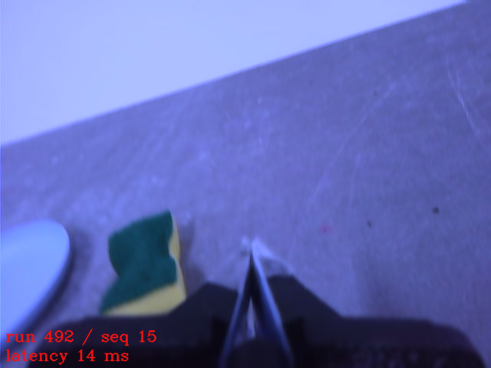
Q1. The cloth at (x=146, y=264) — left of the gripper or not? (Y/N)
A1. Y

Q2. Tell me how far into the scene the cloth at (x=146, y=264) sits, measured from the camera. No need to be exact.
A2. 12 inches

